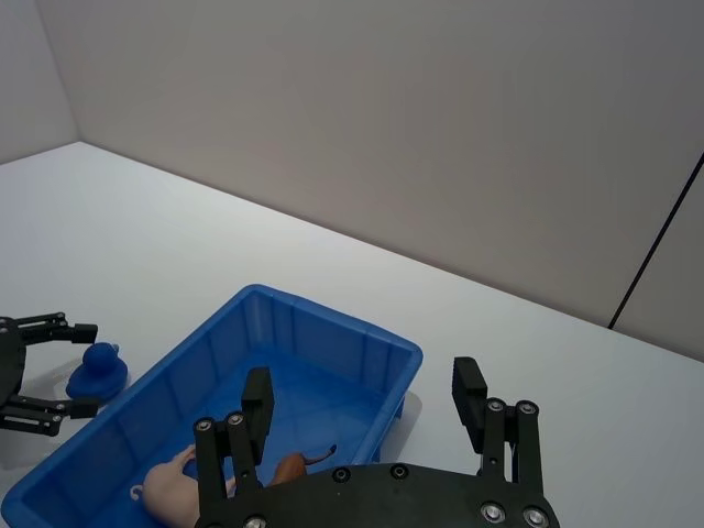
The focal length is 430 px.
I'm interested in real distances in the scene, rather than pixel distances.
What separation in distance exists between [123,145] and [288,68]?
0.418 m

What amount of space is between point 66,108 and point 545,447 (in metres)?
0.937

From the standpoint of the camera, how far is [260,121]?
0.604 m

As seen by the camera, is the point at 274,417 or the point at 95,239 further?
the point at 95,239

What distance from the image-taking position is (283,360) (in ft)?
1.392

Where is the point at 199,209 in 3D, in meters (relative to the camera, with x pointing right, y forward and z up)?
(-0.228, 0.656, 0.083)

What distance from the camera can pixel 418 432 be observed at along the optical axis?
374 mm

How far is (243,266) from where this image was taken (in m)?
0.554

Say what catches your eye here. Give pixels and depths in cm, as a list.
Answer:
- duck (97, 371): 37.2 cm
- bright blue box (331, 319): 38.3 cm

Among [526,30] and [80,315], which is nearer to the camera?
[526,30]

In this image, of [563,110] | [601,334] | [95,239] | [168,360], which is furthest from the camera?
[95,239]

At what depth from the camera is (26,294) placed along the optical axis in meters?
0.499

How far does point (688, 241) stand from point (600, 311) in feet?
0.379

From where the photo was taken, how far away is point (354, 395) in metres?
0.396

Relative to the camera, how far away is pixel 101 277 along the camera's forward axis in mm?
526

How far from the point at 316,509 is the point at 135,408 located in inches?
10.07

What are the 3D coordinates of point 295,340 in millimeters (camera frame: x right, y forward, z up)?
(-53, 417, -73)

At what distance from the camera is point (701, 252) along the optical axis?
15.87 inches
